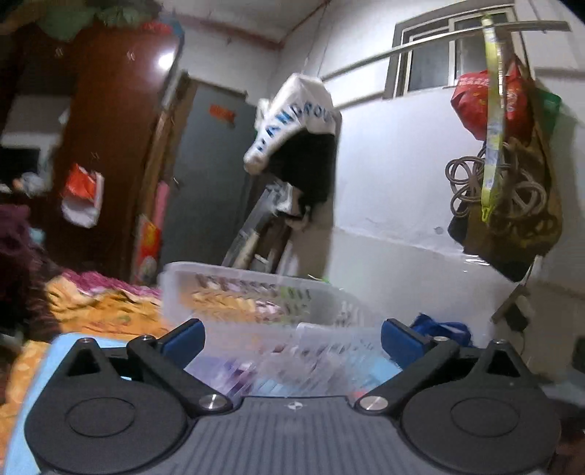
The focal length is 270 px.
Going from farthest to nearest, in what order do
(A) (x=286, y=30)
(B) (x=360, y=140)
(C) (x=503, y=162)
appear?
1. (A) (x=286, y=30)
2. (B) (x=360, y=140)
3. (C) (x=503, y=162)

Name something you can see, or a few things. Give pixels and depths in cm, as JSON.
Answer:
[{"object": "white perforated plastic basket", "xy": [256, 292], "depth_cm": 40.5}, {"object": "blue bag", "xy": [442, 329], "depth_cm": 74.1}]

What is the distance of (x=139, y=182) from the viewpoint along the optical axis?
203.8 cm

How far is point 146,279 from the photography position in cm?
223.7

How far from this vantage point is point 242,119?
8.012ft

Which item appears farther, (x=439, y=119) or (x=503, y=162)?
(x=439, y=119)

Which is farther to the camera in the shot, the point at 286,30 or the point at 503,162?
the point at 286,30

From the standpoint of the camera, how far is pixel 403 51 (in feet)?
2.738

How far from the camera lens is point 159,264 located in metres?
2.394

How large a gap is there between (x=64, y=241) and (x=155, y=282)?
98.1cm

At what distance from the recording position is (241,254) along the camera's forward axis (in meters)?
1.891

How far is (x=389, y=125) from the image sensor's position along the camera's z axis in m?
1.075

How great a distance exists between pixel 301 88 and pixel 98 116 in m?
1.694

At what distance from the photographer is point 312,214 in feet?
4.997

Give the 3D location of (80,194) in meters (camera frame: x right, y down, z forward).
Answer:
(-1.652, -0.507, 1.598)

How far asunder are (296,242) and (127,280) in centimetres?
159.6

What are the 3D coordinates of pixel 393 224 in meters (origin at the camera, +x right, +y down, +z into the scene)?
(0.395, -0.139, 1.023)

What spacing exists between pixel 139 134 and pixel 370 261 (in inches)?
78.16
